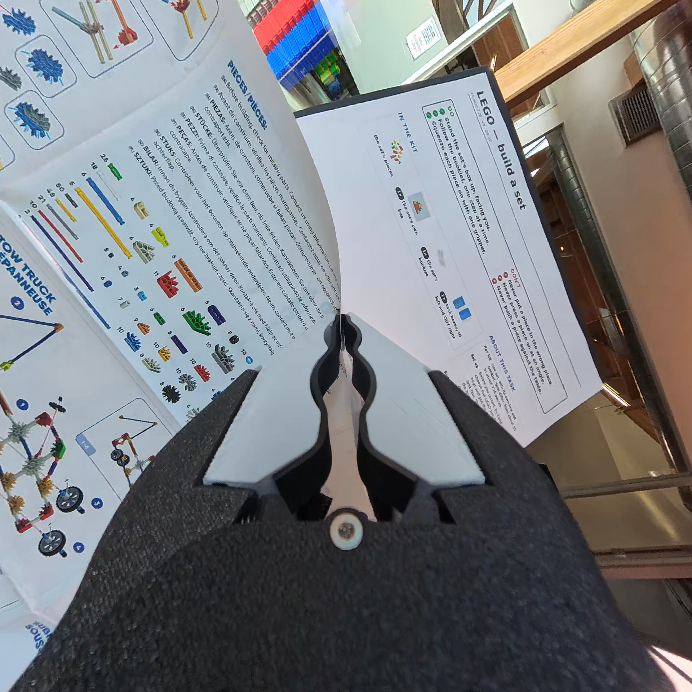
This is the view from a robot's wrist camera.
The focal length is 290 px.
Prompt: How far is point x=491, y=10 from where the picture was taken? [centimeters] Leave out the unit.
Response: 286.7

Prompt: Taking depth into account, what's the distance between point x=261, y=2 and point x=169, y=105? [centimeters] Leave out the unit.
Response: 541.0

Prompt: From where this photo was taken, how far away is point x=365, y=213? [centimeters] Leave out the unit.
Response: 19.5

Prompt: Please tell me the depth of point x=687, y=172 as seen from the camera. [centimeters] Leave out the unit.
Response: 184.5

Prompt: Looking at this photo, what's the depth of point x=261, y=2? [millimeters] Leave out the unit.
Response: 3566

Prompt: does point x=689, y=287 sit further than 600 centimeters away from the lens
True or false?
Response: False.

